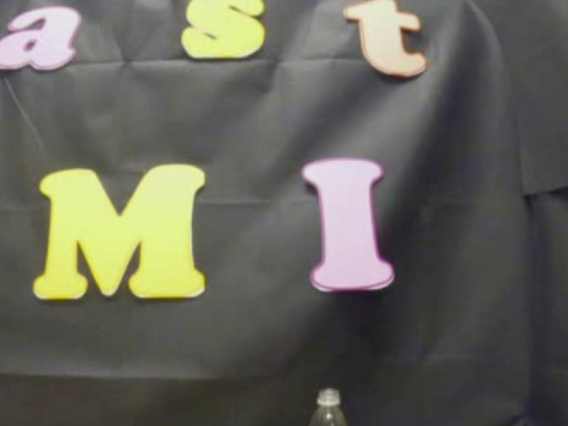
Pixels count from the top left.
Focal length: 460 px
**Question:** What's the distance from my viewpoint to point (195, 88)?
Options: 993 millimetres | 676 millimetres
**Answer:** 993 millimetres

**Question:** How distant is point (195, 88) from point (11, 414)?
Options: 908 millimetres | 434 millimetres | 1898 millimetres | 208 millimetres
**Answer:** 908 millimetres

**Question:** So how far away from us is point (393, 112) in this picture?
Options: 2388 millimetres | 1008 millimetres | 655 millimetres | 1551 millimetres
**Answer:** 1008 millimetres

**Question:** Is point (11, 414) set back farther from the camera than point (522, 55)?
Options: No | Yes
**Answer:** No

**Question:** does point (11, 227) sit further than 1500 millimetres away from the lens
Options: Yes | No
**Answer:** No

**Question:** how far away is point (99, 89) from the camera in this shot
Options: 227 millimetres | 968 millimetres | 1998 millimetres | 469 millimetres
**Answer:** 968 millimetres

